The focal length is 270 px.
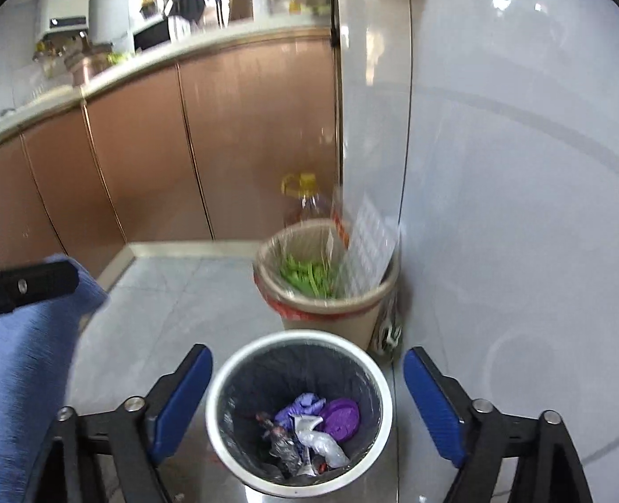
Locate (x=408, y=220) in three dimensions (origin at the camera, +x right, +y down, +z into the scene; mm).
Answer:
(215, -69, 567)

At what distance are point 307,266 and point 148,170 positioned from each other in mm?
672

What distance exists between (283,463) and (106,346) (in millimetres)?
712

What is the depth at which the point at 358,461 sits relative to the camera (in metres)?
0.252

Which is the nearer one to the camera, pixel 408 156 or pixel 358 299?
pixel 358 299

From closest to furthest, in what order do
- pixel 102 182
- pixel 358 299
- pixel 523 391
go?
1. pixel 523 391
2. pixel 358 299
3. pixel 102 182

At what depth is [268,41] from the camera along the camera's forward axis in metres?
0.562

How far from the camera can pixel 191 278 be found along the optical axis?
0.941m

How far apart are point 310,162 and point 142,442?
78.3 centimetres

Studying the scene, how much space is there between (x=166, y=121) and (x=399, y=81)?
676mm

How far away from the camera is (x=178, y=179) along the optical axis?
82.8cm

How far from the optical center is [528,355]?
5.76 inches

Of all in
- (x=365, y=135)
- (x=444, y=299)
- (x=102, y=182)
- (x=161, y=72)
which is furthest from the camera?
(x=102, y=182)

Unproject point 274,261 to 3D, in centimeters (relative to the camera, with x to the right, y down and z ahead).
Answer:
(-7.3, 2.0, 56.8)

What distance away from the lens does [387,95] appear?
1.573 ft

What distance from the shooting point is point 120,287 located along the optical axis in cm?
91.7

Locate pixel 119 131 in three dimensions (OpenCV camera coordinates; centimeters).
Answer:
(-65.5, -43.5, 71.8)

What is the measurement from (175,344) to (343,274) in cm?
52.9

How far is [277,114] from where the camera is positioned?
0.690 m

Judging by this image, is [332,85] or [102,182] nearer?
[332,85]

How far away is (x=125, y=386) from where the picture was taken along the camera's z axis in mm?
572

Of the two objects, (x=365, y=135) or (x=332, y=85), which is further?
(x=332, y=85)

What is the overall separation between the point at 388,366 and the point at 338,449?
0.295m
